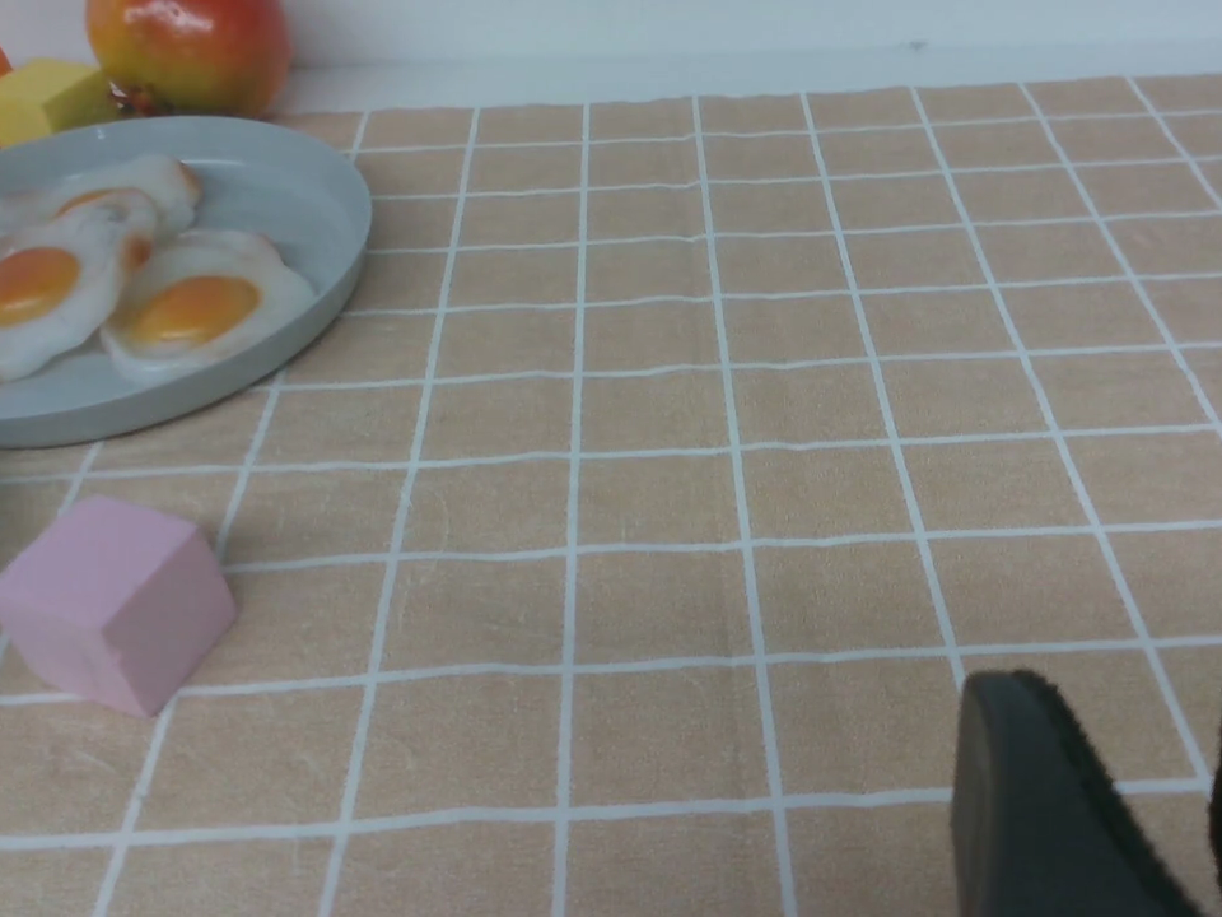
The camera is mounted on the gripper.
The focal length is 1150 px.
Would the NumPy slice img[:, :img.shape[1] // 2] include the part of the plate at 288,192?
=> yes
Does the part of the plate at 288,192 fall inside the right half of the frame?
=> no
